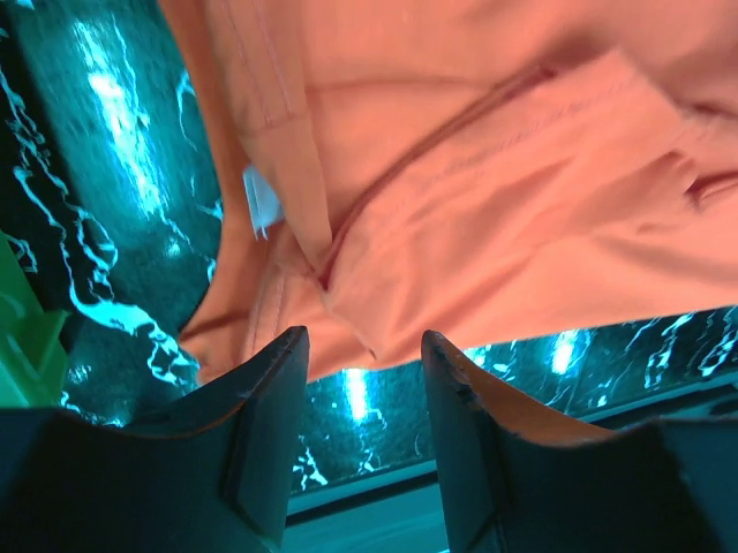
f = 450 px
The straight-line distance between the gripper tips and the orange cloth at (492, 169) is 91 mm.
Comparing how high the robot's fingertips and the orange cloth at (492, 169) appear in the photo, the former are lower.
